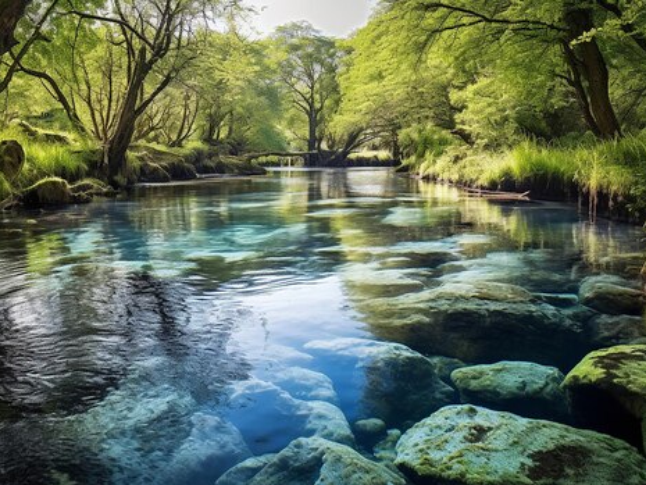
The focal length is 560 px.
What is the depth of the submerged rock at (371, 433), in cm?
338.7
